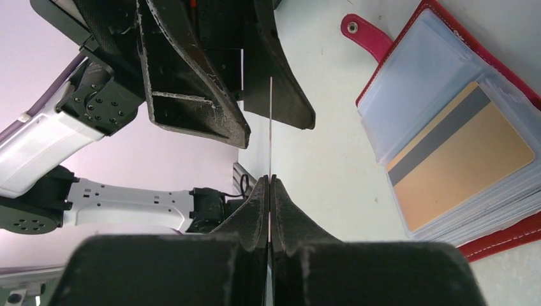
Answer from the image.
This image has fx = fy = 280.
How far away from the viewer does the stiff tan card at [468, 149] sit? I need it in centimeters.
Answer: 14.7 cm
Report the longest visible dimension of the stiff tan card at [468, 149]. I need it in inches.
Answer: 3.3 in
